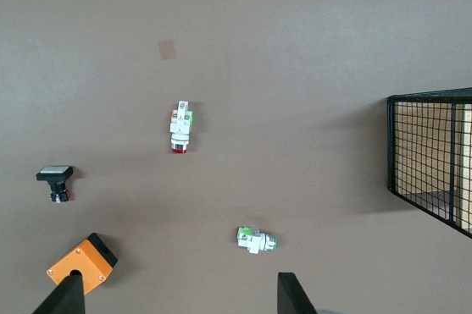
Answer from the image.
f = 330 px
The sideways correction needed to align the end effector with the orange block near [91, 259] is 174 mm left.
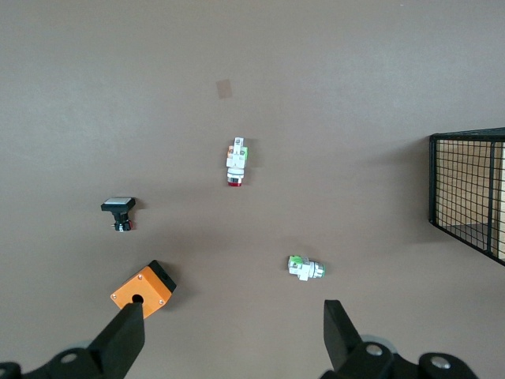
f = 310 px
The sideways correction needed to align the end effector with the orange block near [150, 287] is 173 mm left.
